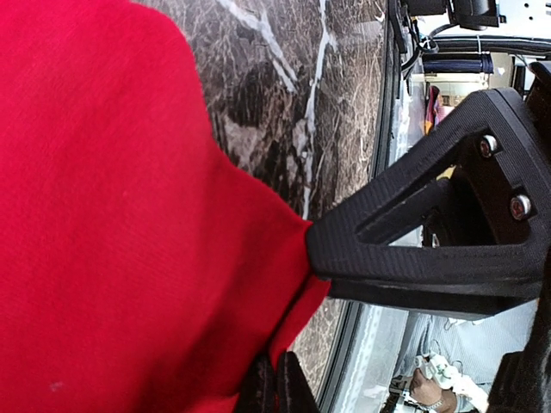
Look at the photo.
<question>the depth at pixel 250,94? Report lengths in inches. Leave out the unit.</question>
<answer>3.2</answer>
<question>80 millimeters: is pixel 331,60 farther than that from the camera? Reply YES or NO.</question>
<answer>YES.</answer>
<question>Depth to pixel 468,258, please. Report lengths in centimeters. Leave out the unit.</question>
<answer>6.6</answer>
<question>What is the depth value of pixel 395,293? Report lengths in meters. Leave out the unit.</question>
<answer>0.092</answer>
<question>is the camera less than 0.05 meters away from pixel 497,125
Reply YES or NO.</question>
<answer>NO.</answer>
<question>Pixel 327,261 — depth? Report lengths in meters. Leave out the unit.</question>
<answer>0.085</answer>
